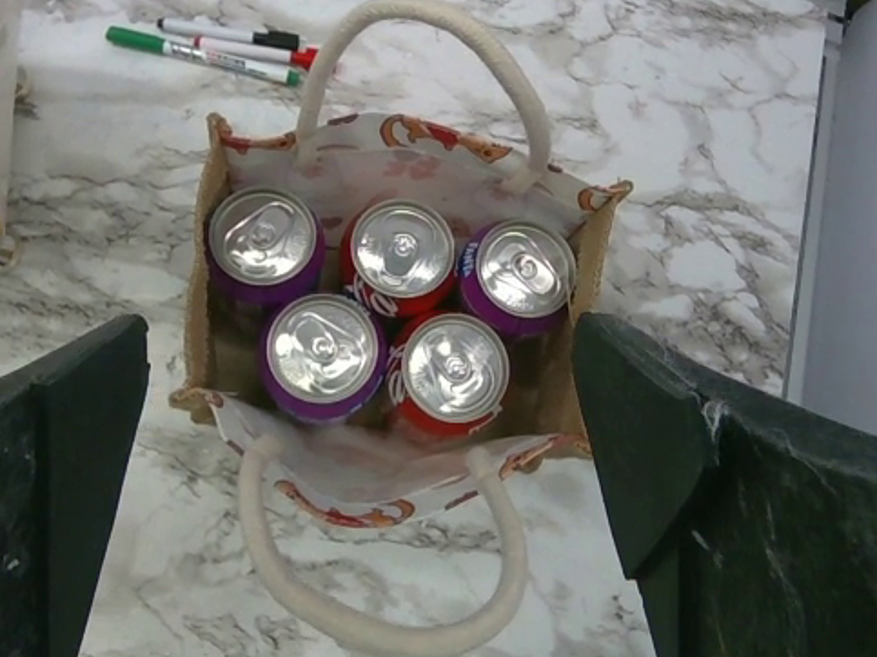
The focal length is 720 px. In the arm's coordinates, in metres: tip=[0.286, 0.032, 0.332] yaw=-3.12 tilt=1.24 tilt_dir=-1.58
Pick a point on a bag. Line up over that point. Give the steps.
Bag: pixel (351, 478)
Going straight down, the gripper lands at: (330, 442)
Error right in the picture: about 0.011 m
Error up in the picture: about -0.021 m
Picture right, in the arm's axes = (cos(yaw), sin(yaw)) = (cos(-3.12), sin(-3.12)) = (-1.000, -0.022)
Picture up, in the arm's axes = (-sin(yaw), cos(yaw)) = (0.022, -1.000)
Move = error right * picture right + error up * picture up = 0.011 * (-1.000, -0.022) + (-0.021) * (0.022, -1.000) = (-0.011, 0.021) m
New position = tip + move = (0.286, 0.032) + (-0.011, 0.021) = (0.275, 0.053) m
Length of the move = sqrt((-0.011)^2 + 0.021^2) = 0.024 m
Lined up already (within 0.02 m)? 0.024 >= 0.02, so no
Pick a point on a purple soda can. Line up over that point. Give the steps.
Purple soda can: pixel (324, 347)
Going straight down, the gripper lands at: (330, 442)
Error right in the picture: about -0.006 m
Error up in the picture: about 0.038 m
Picture right, in the arm's axes = (cos(yaw), sin(yaw)) = (cos(-3.12), sin(-3.12)) = (-1.000, -0.022)
Picture up, in the arm's axes = (-sin(yaw), cos(yaw)) = (0.022, -1.000)
Move = error right * picture right + error up * picture up = -0.006 * (-1.000, -0.022) + 0.038 * (0.022, -1.000) = (0.007, -0.038) m
New position = tip + move = (0.286, 0.032) + (0.007, -0.038) = (0.293, -0.006) m
Length of the move = sqrt(0.007^2 + (-0.038)^2) = 0.039 m
Lined up already (within 0.02 m)? 0.039 >= 0.02, so no
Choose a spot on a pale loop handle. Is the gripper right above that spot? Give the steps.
Pale loop handle: pixel (376, 637)
Going straight down, the gripper lands at: (330, 442)
Error right in the picture: about 0.010 m
Error up in the picture: about -0.072 m
Picture right, in the arm's axes = (cos(yaw), sin(yaw)) = (cos(-3.12), sin(-3.12)) = (-1.000, -0.022)
Picture up, in the arm's axes = (-sin(yaw), cos(yaw)) = (0.022, -1.000)
Move = error right * picture right + error up * picture up = 0.010 * (-1.000, -0.022) + (-0.072) * (0.022, -1.000) = (-0.012, 0.072) m
New position = tip + move = (0.286, 0.032) + (-0.012, 0.072) = (0.274, 0.104) m
Length of the move = sqrt((-0.012)^2 + 0.072^2) = 0.073 m
Lined up (within 0.02 m)? 0.073 >= 0.02, so no
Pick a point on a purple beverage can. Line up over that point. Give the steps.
Purple beverage can: pixel (267, 244)
Going straight down, the gripper lands at: (330, 442)
Error right in the picture: about -0.035 m
Error up in the picture: about 0.090 m
Picture right, in the arm's axes = (cos(yaw), sin(yaw)) = (cos(-3.12), sin(-3.12)) = (-1.000, -0.022)
Picture up, in the arm's axes = (-sin(yaw), cos(yaw)) = (0.022, -1.000)
Move = error right * picture right + error up * picture up = -0.035 * (-1.000, -0.022) + 0.090 * (0.022, -1.000) = (0.037, -0.089) m
New position = tip + move = (0.286, 0.032) + (0.037, -0.089) = (0.323, -0.057) m
Length of the move = sqrt(0.037^2 + (-0.089)^2) = 0.096 m
Lined up already (within 0.02 m)? 0.096 >= 0.02, so no
